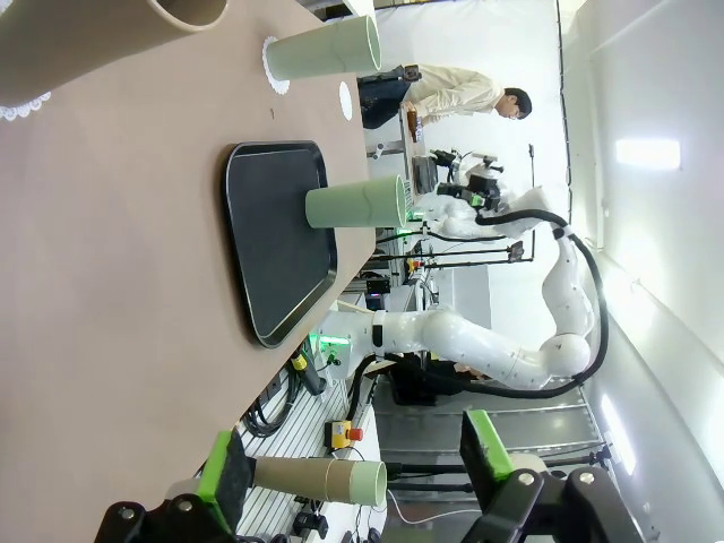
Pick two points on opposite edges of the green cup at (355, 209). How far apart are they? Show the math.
Real size ≈ 6.9 cm
Edge pixels: (355, 183), (356, 226)
Apparent size = √((356 − 355)² + (226 − 183)²) = 43 px
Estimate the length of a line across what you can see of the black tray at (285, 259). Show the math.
Real size ≈ 26.1 cm
Edge pixels: (267, 143), (294, 325)
Apparent size = √((294 − 267)² + (325 − 143)²) = 184 px
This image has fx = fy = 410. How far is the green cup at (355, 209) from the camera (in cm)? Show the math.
Distance = focal length × real size ÷ apparent size = 410 × 6.9 ÷ 43 = 65.8 cm
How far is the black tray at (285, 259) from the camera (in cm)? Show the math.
Distance = focal length × real size ÷ apparent size = 410 × 26.1 ÷ 184 = 58.2 cm
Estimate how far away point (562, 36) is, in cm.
288.9
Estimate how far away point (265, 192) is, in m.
0.537
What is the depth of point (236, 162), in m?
0.462
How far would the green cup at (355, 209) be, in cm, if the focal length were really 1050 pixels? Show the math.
Distance = focal length × real size ÷ apparent size = 1050 × 6.9 ÷ 43 = 168.5 cm
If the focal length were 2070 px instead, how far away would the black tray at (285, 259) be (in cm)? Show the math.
Distance = focal length × real size ÷ apparent size = 2070 × 26.1 ÷ 184 = 293.6 cm
